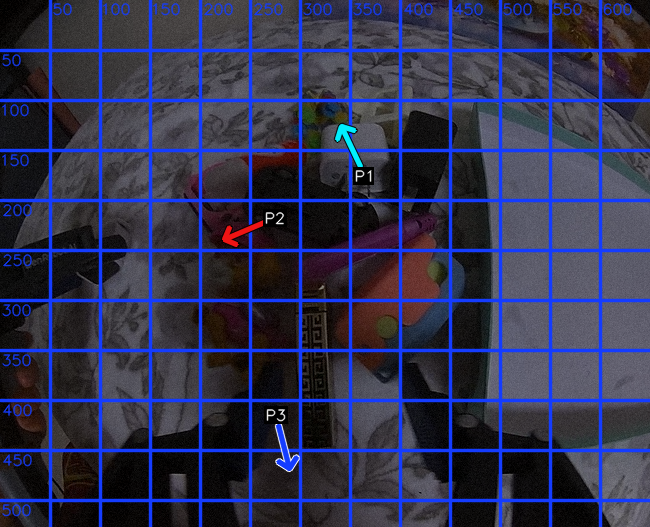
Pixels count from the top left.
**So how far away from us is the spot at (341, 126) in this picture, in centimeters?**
16.2

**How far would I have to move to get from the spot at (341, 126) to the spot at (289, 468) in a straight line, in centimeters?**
20.3

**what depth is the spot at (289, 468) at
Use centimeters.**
11.2

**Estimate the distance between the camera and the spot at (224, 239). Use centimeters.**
13.2

